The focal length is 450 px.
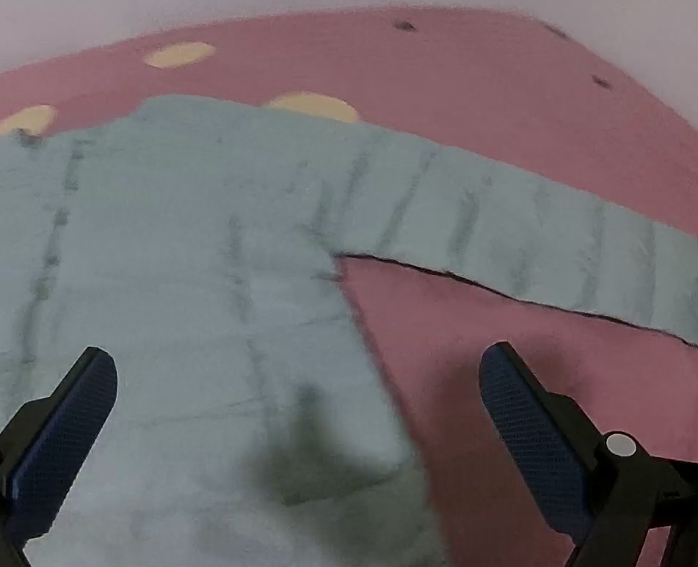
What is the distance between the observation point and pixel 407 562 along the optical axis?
0.182m

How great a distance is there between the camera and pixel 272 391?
241 mm

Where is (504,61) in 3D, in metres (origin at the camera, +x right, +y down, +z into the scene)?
(0.254, -0.338, 0.619)

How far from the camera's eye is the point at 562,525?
7.2cm

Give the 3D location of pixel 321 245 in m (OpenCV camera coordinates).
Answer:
(-0.019, -0.027, 0.325)

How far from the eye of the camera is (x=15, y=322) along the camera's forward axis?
253mm

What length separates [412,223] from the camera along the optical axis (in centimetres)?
34.2

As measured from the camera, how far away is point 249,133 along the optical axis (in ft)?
1.398

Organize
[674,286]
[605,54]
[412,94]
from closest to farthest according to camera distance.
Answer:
[674,286] < [412,94] < [605,54]

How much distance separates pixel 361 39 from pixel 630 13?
545 mm

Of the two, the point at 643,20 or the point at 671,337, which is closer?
the point at 671,337

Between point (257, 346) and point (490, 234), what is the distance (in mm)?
195

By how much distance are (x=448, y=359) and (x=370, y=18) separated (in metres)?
0.688

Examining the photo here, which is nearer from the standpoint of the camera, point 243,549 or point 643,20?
point 243,549

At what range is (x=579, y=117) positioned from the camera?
509 millimetres

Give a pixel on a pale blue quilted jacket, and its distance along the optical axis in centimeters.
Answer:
(175, 292), 28.5 centimeters

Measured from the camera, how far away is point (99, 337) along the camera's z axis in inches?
10.03

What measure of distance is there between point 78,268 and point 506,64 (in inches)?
25.11
